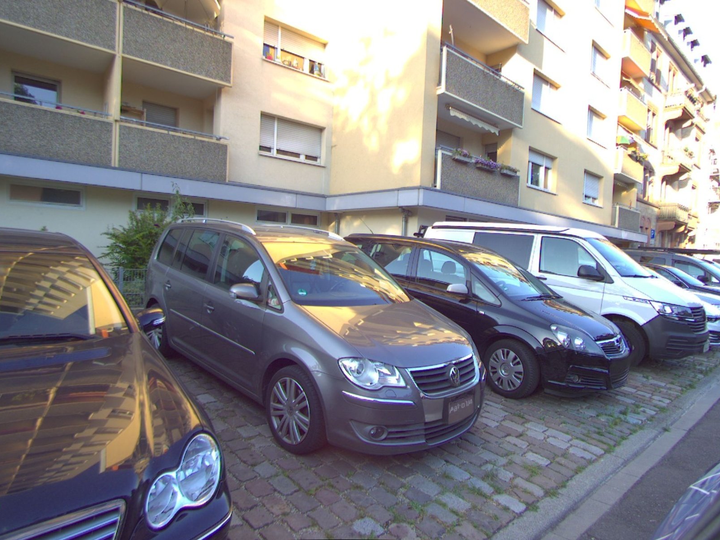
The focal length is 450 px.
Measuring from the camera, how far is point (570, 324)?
4725 millimetres

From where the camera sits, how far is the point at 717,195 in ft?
127

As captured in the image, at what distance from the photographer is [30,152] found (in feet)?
31.3

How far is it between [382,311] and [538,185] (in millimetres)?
15230

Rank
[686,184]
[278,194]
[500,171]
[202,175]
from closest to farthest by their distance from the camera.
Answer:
[202,175] < [278,194] < [500,171] < [686,184]

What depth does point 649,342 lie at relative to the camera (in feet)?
21.7

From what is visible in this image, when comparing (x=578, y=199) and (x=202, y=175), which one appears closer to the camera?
(x=202, y=175)

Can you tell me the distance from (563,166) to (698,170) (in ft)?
67.1

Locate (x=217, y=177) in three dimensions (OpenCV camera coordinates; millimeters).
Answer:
(-3963, -2478, 12242)

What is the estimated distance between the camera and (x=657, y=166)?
89.6 ft

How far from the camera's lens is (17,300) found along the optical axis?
9.93 ft

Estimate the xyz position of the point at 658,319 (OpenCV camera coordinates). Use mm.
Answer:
(4084, 654, 6267)

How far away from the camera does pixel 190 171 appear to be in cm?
1180

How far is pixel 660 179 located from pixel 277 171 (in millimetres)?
25322

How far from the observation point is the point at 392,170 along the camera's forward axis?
13.0 meters

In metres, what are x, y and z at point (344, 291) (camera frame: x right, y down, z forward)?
(-0.14, 0.18, 3.93)

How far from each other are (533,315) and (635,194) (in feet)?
79.7

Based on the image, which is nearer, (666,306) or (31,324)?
(31,324)

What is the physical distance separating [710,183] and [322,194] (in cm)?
3696

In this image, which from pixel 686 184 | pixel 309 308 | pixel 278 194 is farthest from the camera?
pixel 686 184

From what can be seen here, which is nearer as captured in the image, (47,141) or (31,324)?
(31,324)

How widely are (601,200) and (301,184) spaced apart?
15.4 metres

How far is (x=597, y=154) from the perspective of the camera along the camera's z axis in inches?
810
